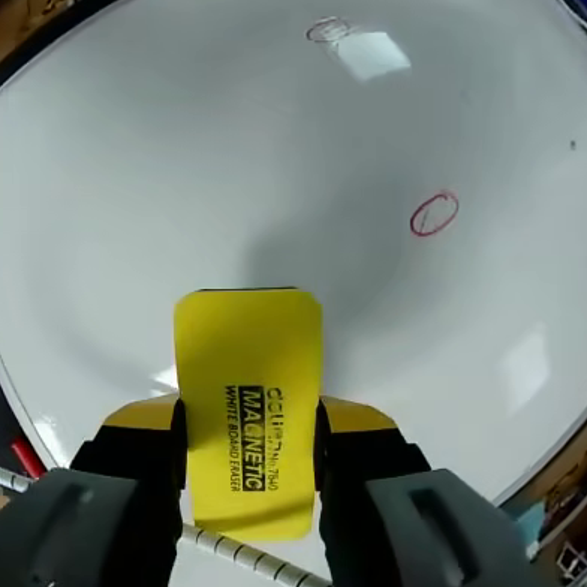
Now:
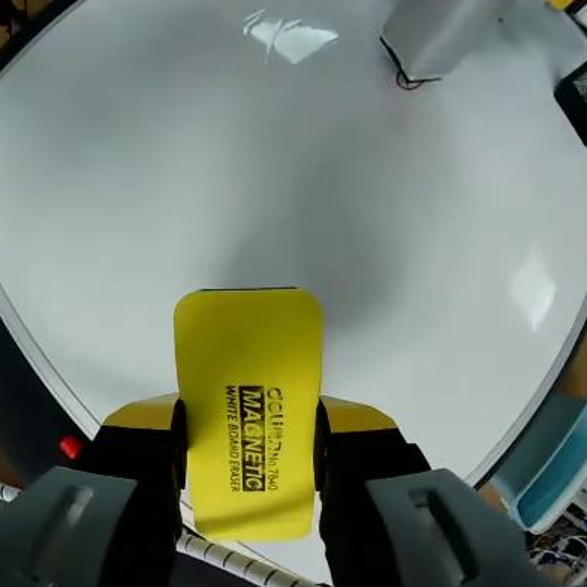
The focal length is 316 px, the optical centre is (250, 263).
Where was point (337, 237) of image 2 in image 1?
hidden
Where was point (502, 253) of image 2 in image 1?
[443, 433]
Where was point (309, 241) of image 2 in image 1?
hidden
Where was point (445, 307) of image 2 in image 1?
hidden
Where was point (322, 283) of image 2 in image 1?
hidden
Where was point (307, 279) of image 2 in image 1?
hidden
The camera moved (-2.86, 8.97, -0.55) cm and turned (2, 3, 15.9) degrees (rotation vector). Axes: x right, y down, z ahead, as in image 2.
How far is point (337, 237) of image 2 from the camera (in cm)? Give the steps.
In image 1: hidden, so can't triangulate
Depth by eye ~ 18.1 cm
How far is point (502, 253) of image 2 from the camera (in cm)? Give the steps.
In image 1: (443, 433)
Lens distortion: too large to triangulate
Depth by eye ~ 17.3 cm
